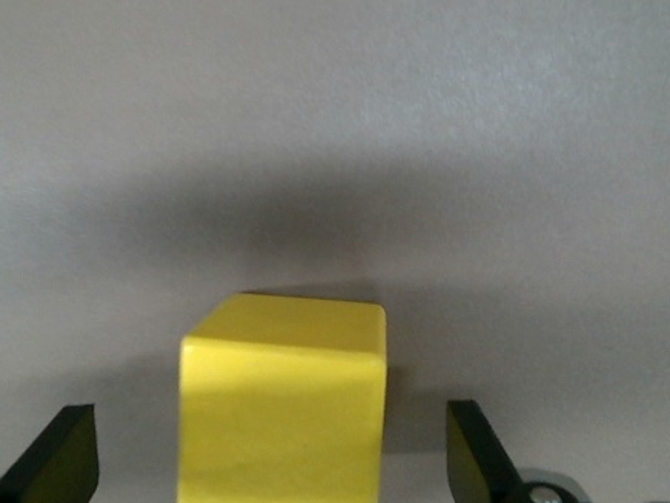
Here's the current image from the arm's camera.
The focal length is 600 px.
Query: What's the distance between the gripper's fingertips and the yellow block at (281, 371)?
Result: Approximately 0.024 metres
